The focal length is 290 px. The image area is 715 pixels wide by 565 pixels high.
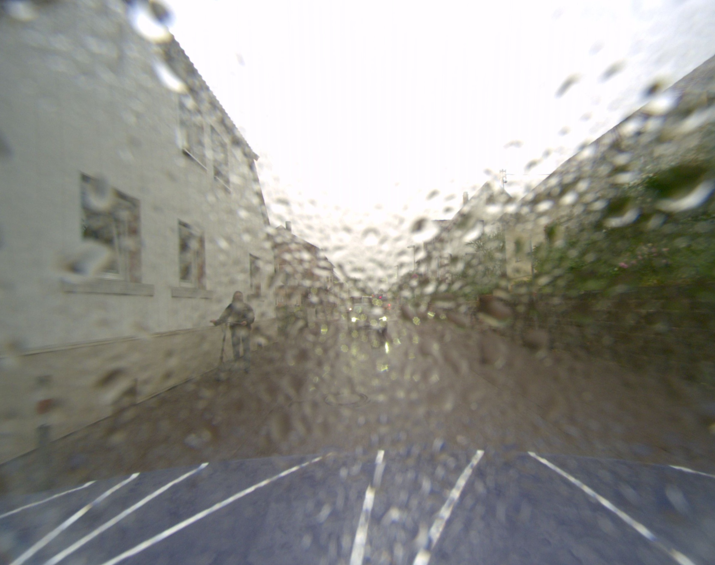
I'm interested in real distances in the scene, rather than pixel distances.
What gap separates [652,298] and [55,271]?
836 cm

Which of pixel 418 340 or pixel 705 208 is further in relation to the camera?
pixel 418 340

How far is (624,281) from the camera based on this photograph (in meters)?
6.30

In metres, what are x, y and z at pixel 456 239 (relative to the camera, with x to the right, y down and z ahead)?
(8.66, -3.65, 25.10)

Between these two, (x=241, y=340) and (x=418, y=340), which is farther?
(x=418, y=340)

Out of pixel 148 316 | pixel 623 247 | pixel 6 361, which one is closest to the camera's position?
pixel 6 361

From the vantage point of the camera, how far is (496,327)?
10.2 metres

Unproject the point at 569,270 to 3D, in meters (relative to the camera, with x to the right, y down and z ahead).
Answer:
(5.54, -0.30, 7.22)

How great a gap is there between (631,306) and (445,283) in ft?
66.2

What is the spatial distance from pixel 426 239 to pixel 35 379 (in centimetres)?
3144

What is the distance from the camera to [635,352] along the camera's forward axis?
15.5ft

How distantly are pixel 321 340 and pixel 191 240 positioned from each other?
7.23 m

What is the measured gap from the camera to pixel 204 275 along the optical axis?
6.72 metres

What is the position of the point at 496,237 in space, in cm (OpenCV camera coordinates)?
(1053, -336, 2147)

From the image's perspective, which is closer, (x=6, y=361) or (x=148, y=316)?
(x=6, y=361)

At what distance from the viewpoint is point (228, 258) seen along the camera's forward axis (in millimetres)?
7931

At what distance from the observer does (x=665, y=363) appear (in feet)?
13.8

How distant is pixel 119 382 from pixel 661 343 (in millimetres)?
8121

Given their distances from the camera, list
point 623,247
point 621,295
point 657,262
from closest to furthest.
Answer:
point 657,262
point 621,295
point 623,247

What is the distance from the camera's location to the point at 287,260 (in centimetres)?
3868

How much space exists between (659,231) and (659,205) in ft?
1.75

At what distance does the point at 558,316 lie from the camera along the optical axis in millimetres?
6905

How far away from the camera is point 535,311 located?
7.50 metres
